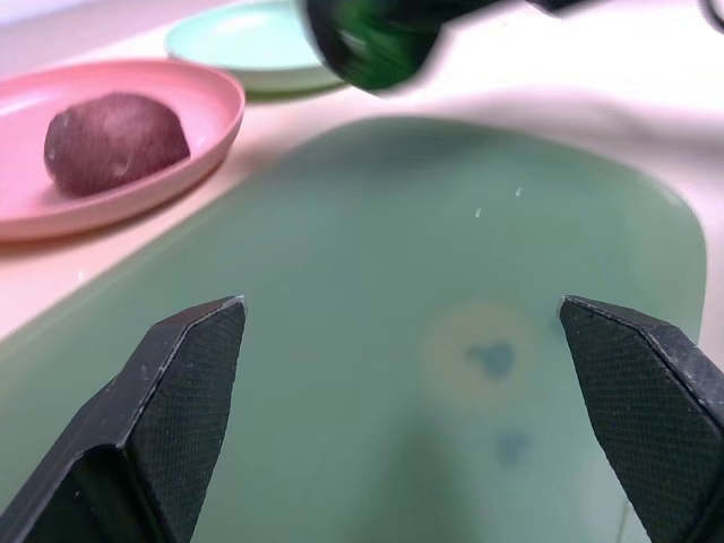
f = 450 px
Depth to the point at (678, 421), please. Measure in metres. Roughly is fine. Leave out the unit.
0.06

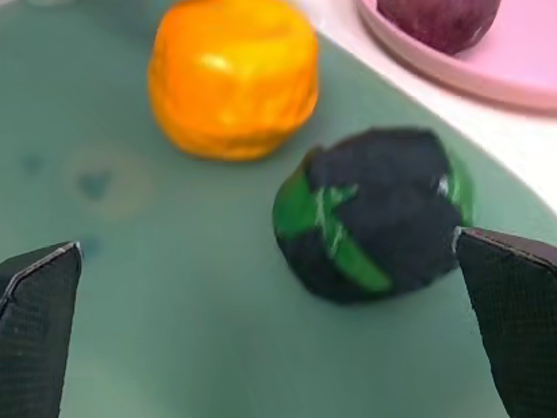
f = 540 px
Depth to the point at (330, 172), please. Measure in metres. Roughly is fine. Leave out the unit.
0.16

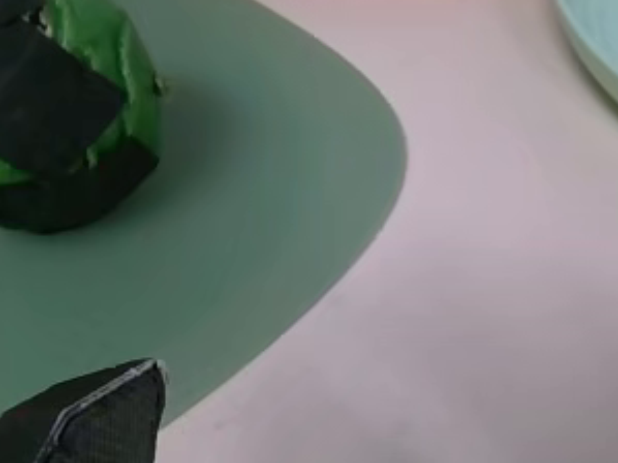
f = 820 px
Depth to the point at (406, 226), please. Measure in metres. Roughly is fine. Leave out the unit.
0.22

